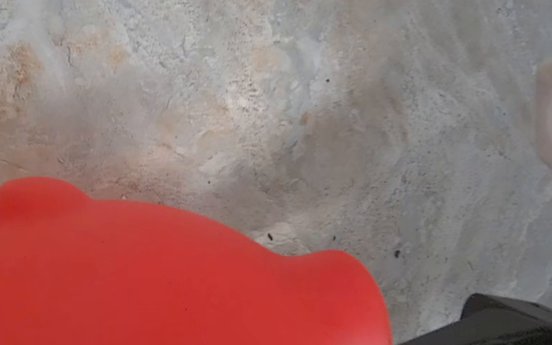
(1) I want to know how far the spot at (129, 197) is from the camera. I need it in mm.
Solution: 160 millimetres
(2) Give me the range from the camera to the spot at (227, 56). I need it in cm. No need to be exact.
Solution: 18 centimetres
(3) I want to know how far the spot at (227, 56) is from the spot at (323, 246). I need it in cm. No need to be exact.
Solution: 8 centimetres
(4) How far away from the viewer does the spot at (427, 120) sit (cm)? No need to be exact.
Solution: 25 centimetres
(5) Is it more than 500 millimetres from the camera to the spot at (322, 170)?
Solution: no
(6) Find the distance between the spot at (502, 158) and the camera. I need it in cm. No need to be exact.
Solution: 28 centimetres
